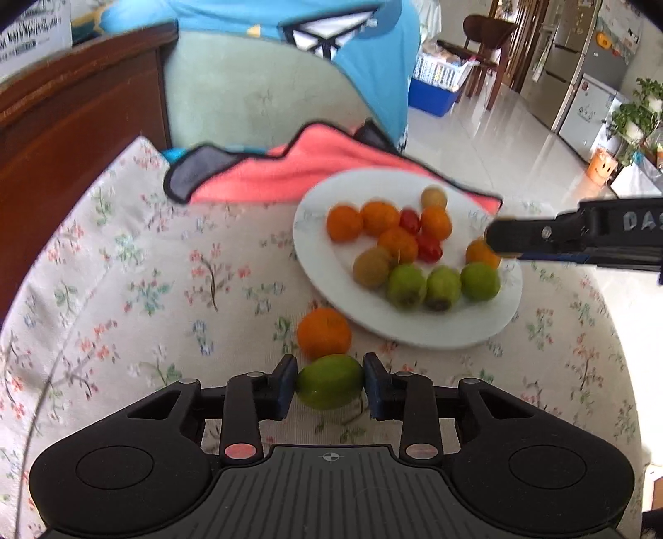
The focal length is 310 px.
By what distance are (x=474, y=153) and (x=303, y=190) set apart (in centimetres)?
130.8

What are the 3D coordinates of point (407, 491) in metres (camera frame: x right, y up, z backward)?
(0.014, -0.038, -0.047)

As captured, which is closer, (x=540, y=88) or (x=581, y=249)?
(x=581, y=249)

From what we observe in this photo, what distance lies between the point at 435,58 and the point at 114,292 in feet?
5.67

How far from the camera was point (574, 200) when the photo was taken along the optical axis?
1.24 meters

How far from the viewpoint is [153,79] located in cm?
26.4

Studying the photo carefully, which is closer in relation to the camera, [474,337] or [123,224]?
[474,337]

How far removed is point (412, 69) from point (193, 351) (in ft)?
1.21

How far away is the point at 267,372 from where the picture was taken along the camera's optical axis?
17.9cm

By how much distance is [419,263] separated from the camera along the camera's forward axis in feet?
0.80

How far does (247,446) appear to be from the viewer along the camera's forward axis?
0.06 metres

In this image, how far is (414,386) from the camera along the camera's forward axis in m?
0.10

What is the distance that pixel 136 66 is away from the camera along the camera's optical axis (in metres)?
0.22

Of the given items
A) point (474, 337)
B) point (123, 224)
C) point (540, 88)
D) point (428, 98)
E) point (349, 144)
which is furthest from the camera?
point (540, 88)

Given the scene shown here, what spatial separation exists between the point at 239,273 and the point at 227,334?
2.07 inches

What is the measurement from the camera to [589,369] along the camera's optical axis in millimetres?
205

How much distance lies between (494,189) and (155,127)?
116.0cm

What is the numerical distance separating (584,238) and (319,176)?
25.0cm

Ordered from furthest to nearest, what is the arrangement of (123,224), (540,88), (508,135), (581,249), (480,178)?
1. (540,88)
2. (508,135)
3. (480,178)
4. (123,224)
5. (581,249)

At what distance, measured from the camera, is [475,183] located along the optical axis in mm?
1054

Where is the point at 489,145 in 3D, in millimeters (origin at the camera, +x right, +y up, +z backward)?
(847, 759, -1383)

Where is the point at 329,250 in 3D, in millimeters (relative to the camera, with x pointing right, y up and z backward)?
(-2, 28, -235)
